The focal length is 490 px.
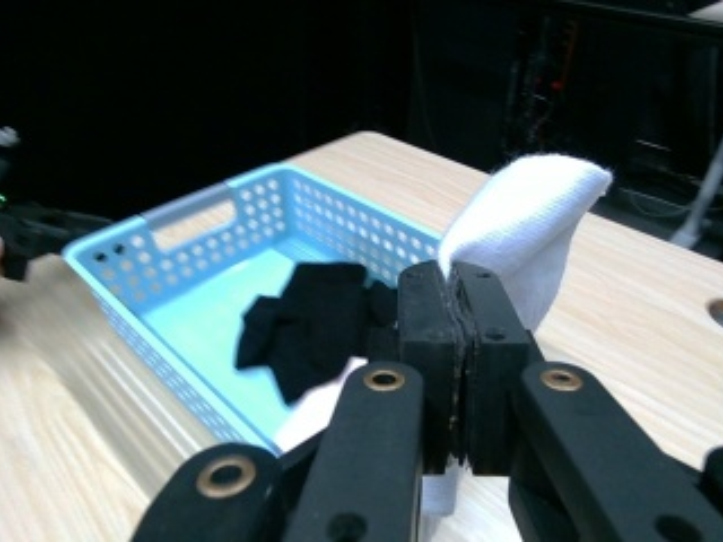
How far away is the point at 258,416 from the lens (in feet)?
1.161

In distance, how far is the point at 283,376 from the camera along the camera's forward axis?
368 millimetres

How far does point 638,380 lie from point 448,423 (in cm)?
35.8

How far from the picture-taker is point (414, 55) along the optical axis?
1.566 metres

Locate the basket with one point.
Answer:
(181, 220)

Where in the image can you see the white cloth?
[523,226]

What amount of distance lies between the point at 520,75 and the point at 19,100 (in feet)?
5.137

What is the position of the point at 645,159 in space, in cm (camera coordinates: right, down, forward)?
(116.8, -46.1, 192.2)

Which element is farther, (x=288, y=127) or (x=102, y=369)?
(x=288, y=127)

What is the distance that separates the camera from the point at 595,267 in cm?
48.4

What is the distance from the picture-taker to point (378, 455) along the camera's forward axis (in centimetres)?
5.7

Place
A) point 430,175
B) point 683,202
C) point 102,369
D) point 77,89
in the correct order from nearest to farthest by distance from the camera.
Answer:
1. point 102,369
2. point 430,175
3. point 77,89
4. point 683,202

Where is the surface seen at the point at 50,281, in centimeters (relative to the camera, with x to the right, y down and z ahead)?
(-29.2, 1.0, 48.7)

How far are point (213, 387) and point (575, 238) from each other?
1.304 feet

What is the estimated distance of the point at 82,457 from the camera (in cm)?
33.7

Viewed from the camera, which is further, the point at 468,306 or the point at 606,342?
the point at 606,342

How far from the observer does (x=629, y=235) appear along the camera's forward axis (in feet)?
1.735

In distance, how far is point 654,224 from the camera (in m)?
1.669

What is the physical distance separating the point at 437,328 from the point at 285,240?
0.451 m
